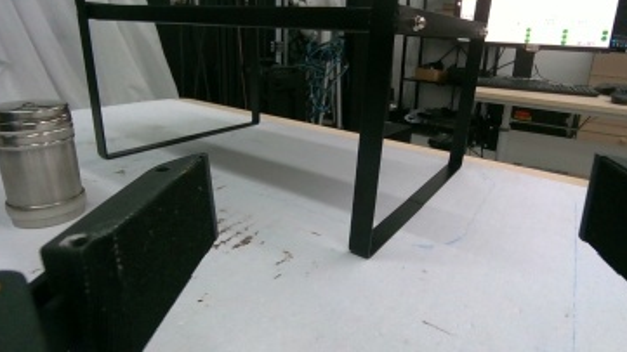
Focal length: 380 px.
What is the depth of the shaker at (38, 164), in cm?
24.6
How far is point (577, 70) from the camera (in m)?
2.352
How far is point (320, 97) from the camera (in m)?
2.349
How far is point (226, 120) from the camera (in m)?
0.555
